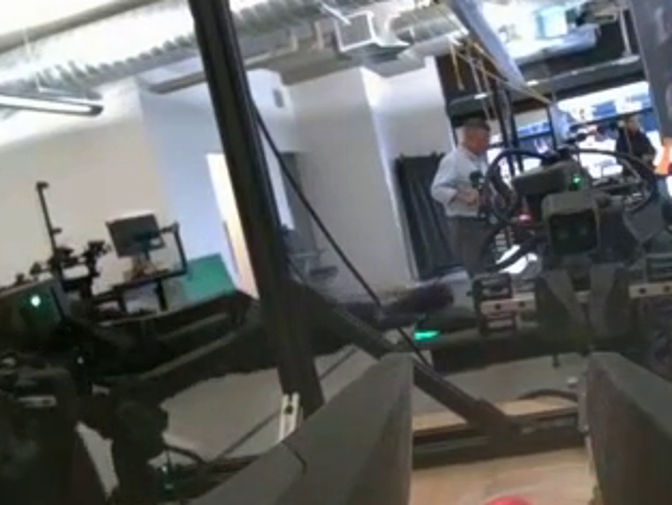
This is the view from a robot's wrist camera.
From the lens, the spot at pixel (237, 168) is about 742 mm away.
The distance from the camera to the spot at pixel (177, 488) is 877 mm.
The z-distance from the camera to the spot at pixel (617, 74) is 4635 mm.
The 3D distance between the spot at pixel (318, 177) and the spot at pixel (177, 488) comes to 4270 mm.
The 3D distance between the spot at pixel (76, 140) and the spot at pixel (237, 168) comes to 4587 mm.
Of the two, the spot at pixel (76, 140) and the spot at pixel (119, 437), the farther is the spot at pixel (76, 140).
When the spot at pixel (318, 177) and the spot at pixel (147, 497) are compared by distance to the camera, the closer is the spot at pixel (147, 497).
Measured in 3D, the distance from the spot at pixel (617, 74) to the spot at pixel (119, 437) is 4602 mm.
